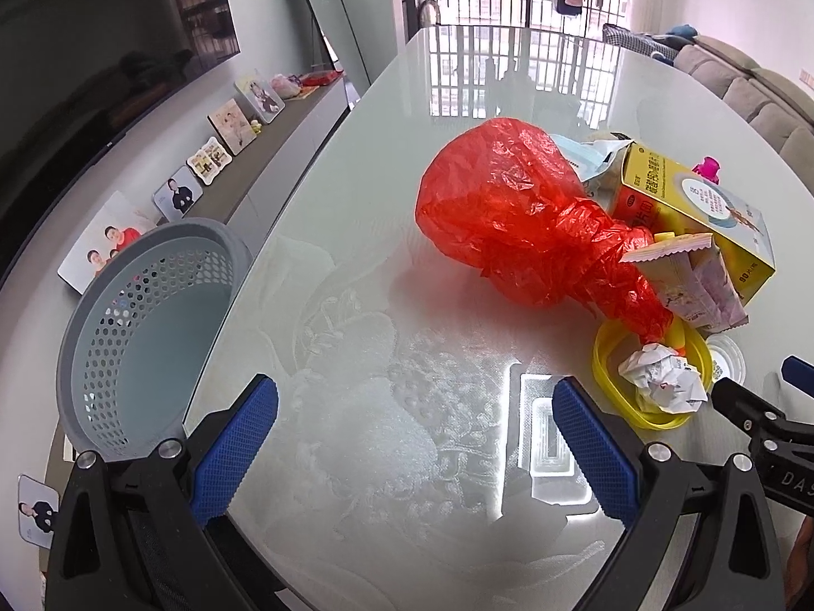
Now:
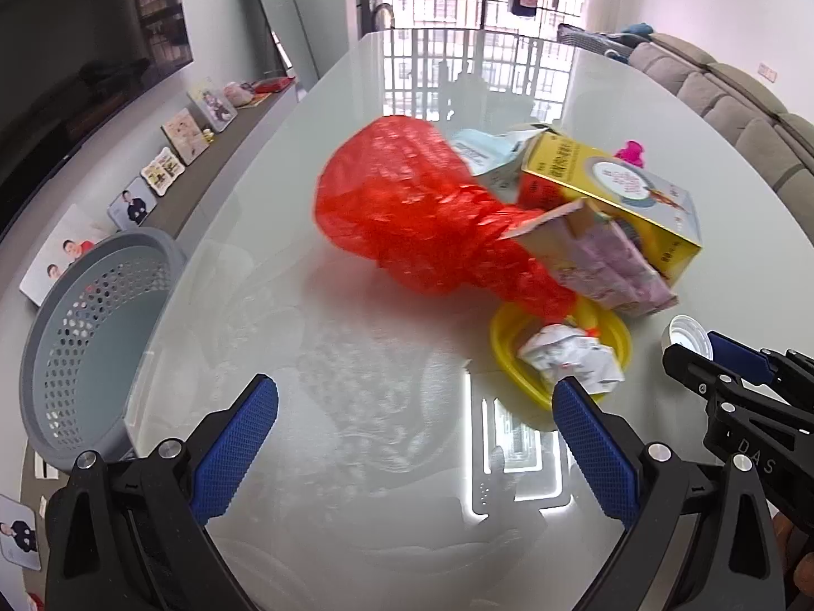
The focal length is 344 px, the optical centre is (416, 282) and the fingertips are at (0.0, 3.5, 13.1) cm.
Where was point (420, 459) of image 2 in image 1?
[516, 473]
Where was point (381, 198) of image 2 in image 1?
[501, 206]
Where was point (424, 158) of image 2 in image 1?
[541, 167]
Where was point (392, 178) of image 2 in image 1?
[513, 186]
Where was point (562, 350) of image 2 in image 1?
[660, 369]
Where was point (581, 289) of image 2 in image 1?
[679, 311]
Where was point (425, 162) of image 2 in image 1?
[543, 172]
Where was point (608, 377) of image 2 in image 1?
[695, 396]
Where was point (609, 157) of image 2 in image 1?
[690, 172]
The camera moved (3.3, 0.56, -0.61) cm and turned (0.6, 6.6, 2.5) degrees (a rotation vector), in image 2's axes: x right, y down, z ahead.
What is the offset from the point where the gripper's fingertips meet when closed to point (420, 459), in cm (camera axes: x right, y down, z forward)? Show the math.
Same point in image 1: (516, 473)
Lens distortion: too large to triangulate
Depth ≈ 14.4 cm
Right of the camera ≈ 0.2 cm
Down from the camera ≈ 8.2 cm
From the fingertips = (right, down, depth) - fingertips = (0.2, 8.2, 14.4) - (0.0, 3.5, 13.1) = (0.2, 4.7, 1.3) cm
Would closing now pinch that exact spot? no
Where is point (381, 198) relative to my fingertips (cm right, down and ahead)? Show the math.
Same point in image 1: (501, 206)
Lens distortion: small
Corrected for the turn = (501, 206) rotated by (-0.6, -6.6, -2.5) degrees = (457, 209)
Disparity in x = 457 - 381 = 76 px
Pixels from centre = 457 - 416 = 41 px
Depth = (focal length · move right - pixels from centre · move ahead) / disparity = (344 · 3.3 - 41 · (-0.61)) / 76 = (1135.2 - (-25.01)) / 76 = 1160.21 / 76 = 15.3 cm
Right of the camera = (x - centre x) · depth / focal length = (381 - 416) · 15.3 / 344 = -1.6 cm
Down from the camera = (y - centre y) · depth / focal length = (198 - 282) · 15.3 / 344 = -3.7 cm
From the fingertips = (right, down, depth) - fingertips = (-1.6, -3.7, 15.3) - (0.0, 3.5, 13.1) = (-1.6, -7.2, 2.2) cm
Would closing now pinch that exact spot? no
